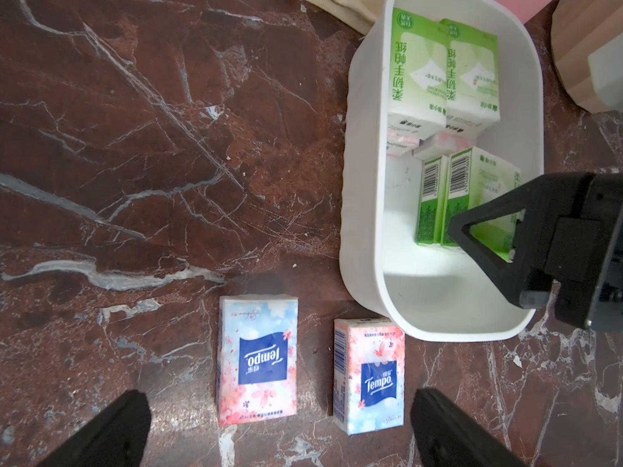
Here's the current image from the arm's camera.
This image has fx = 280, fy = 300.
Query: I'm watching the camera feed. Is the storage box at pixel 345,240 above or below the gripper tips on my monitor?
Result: above
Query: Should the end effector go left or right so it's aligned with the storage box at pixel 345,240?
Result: right
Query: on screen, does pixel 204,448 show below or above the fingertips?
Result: below
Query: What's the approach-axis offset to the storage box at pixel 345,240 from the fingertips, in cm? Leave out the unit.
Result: 13.0
